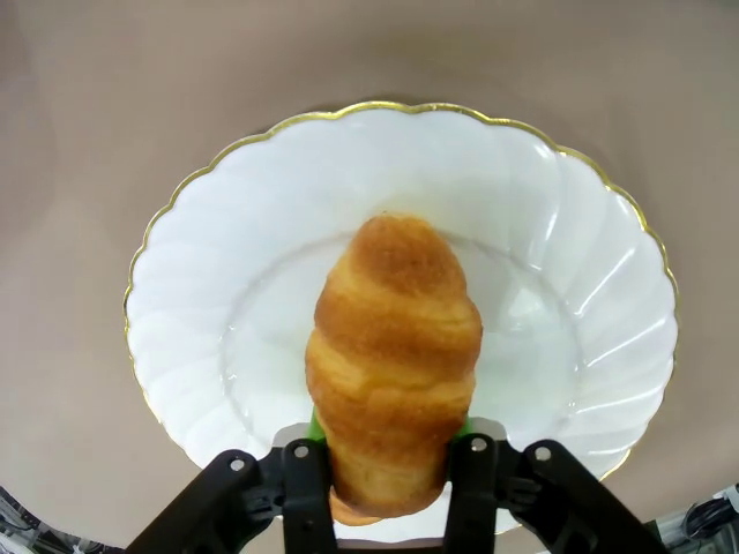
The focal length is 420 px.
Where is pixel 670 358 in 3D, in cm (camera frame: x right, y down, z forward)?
(11.3, 2.8, 12.6)

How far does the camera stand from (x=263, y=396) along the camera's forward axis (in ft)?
0.53

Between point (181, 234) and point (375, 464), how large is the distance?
90 mm

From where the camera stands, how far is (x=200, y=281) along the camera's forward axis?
13.4 centimetres

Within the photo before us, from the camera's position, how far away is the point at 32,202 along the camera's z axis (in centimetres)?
13.7

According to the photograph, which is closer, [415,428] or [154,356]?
[415,428]

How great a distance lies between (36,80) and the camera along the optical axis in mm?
110

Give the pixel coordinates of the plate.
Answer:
(221,255)

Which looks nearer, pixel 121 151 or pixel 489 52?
pixel 489 52

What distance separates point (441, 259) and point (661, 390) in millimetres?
114

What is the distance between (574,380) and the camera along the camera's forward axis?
14.1 centimetres

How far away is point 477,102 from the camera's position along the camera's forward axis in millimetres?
108

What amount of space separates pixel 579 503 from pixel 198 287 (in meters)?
0.13

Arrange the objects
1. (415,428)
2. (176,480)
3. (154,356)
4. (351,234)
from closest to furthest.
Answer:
1. (415,428)
2. (351,234)
3. (154,356)
4. (176,480)

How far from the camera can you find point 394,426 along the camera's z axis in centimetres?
9.9

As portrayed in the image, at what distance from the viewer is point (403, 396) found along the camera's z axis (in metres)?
0.10

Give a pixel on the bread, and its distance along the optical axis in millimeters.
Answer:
(393, 324), 102 millimeters

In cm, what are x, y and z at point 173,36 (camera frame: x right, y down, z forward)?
(-6.1, -7.8, 10.4)

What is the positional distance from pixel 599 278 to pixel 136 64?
165 mm
